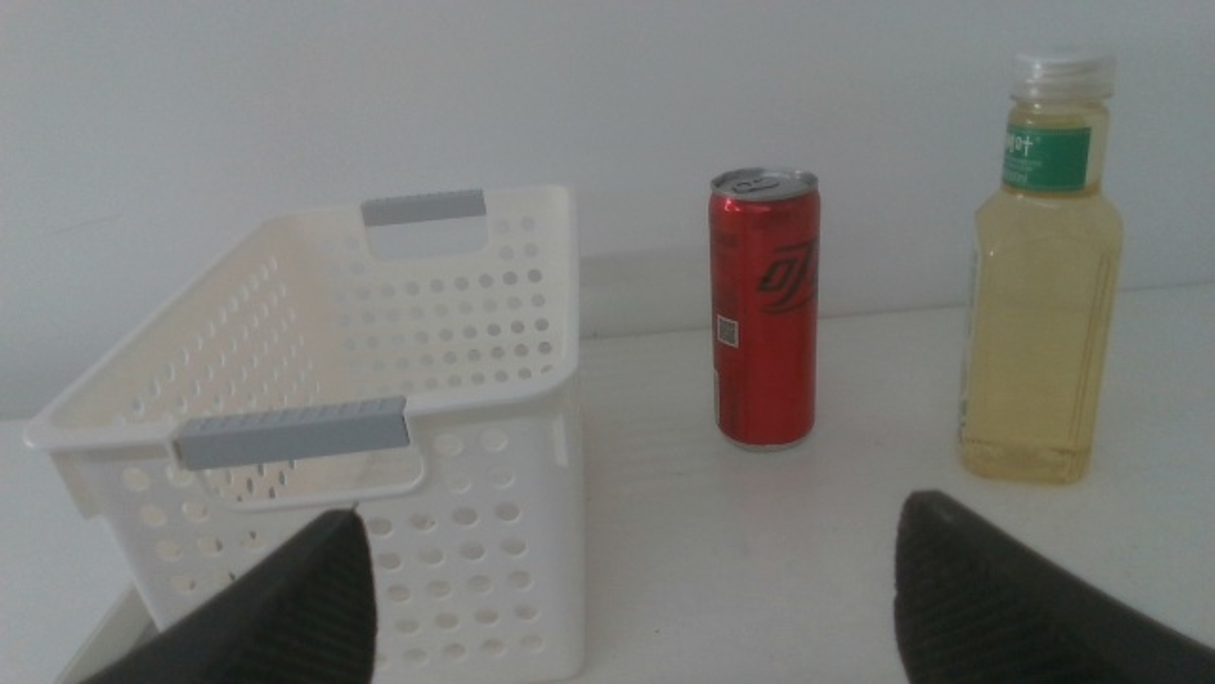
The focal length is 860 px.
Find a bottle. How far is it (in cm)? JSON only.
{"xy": [1048, 221], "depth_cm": 37.7}
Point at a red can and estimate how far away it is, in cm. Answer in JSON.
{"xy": [766, 198], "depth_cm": 40.9}
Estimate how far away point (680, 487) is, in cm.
46.8
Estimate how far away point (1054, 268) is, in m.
0.385
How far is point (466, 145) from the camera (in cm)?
58.3
